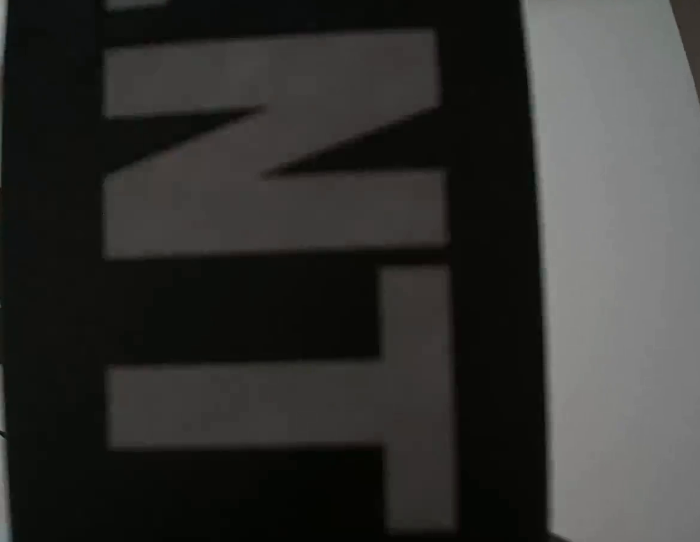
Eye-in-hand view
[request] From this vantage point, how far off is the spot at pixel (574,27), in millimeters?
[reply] 1369 millimeters
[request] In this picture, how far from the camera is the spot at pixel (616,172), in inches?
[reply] 51.4 inches
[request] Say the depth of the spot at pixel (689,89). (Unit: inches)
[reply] 51.4 inches
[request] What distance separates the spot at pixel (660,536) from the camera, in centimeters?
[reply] 117.6 centimeters
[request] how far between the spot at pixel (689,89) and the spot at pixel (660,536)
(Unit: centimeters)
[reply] 97.5 centimeters
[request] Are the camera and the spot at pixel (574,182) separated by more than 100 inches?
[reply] no
